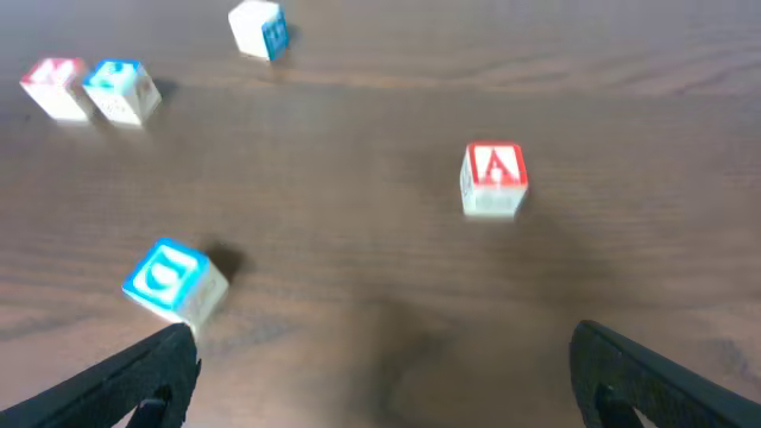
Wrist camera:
The blue-faced block @ (173,283) lies at roughly 17.6 cm from the camera.
Width-wise, the blue-faced block @ (173,283) comes in at 4.1 cm.
